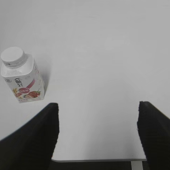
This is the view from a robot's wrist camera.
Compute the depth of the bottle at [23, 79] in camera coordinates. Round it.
13 in
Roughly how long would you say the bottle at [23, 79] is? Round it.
5 in
